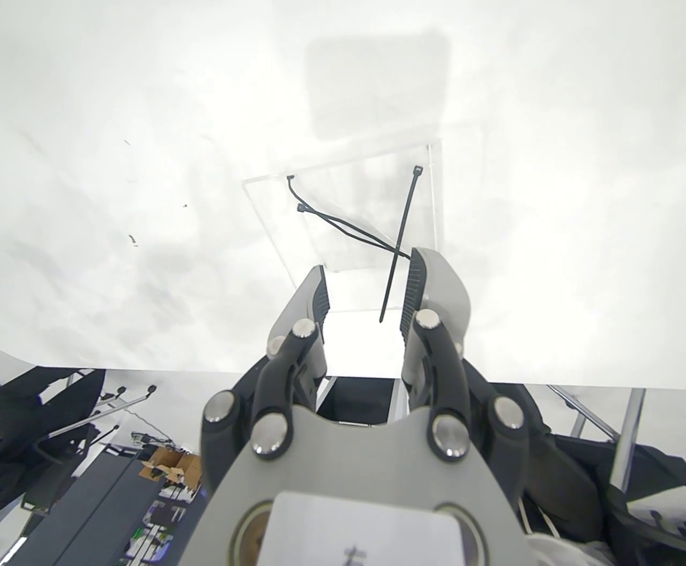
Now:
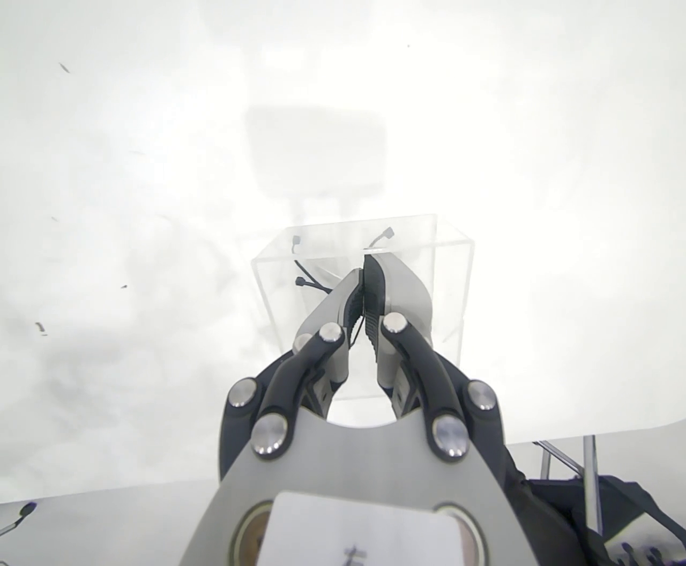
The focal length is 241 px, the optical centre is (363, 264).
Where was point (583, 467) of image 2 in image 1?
[620, 434]
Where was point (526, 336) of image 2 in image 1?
[559, 273]
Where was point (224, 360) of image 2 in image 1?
[265, 277]
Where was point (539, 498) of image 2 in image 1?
[563, 452]
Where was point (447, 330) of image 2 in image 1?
[469, 261]
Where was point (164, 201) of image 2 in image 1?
[204, 122]
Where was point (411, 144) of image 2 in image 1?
[438, 35]
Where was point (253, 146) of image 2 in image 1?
[273, 55]
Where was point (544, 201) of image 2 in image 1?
[602, 103]
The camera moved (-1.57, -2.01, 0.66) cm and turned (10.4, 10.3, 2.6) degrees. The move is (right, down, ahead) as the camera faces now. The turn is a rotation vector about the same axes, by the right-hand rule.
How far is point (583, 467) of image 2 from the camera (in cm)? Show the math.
Match in image 1: (620, 434)
Lens distortion: small
Corrected for the turn = (620, 434) rotated by (-10.4, -10.3, -2.6) degrees = (576, 460)
Disparity in x = 576 - 583 = -7 px, too small to triangulate
Estimated depth ≈ 79.9 cm
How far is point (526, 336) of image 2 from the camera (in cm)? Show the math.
Match in image 1: (559, 273)
Lens distortion: small
Corrected for the turn = (559, 273) rotated by (-10.4, -10.3, -2.6) degrees = (499, 307)
Disparity in y = 307 - 336 = -29 px
Pixels from centre = 307 - 264 = 43 px
Depth = (focal length · move down - pixels from centre · move ahead) / disparity = (241 · (-2.01) - 43 · 0.66) / (-29) = (-484.41 - 28.38) / (-29) = -512.79 / (-29) = 17.7 cm
